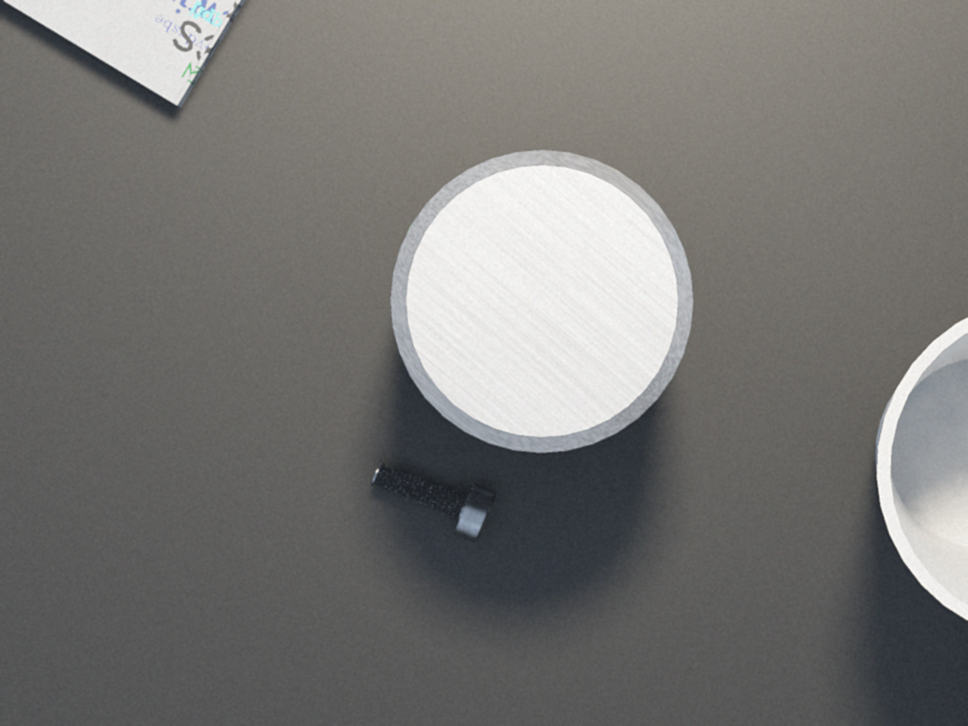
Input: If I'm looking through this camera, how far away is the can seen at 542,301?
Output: roughly 83.2 centimetres
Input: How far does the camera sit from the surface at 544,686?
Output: roughly 94.3 centimetres
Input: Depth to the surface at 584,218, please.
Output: roughly 83.2 centimetres
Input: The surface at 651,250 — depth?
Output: roughly 83.2 centimetres
